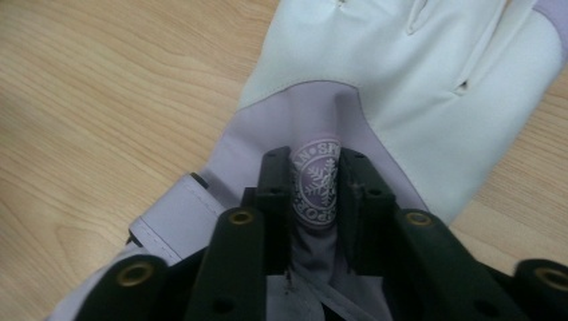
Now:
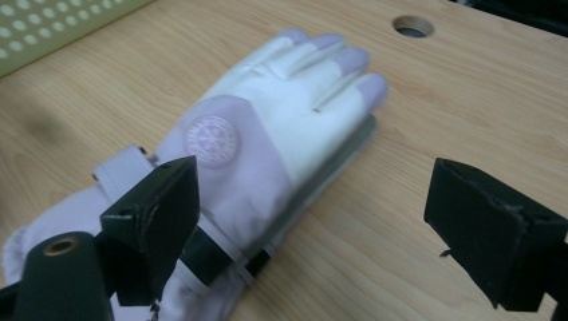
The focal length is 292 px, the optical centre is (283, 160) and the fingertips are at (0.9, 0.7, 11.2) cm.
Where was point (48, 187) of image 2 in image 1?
[50, 220]
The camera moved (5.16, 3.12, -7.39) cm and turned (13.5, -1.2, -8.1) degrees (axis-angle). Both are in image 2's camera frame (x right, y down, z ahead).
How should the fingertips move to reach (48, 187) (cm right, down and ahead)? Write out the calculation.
In image 1: (50, 220)
Lens distortion: small
Without the rotation = (50, 220) rotated by (-13.5, 1.2, 8.1) degrees = (34, 259)
Disparity in y = 259 − 187 = 72 px
Pixels from centre = 259 − 160 = 99 px
Depth = (focal length × move down − pixels from centre × move ahead) ÷ disparity = (292 × 3.12 − 99 × (-7.39)) ÷ 72 = (911.04 − (-731.61)) ÷ 72 = 1642.65 ÷ 72 = 22.8 cm
Right of the camera ≈ -18.5 cm
Down from the camera ≈ 2.2 cm
From the fingertips = (right, down, depth) − fingertips = (-18.5, 2.2, 22.8) − (0.9, 0.7, 11.2) = (-19.4, 1.5, 11.6) cm
Is that point where the fingertips would close? no
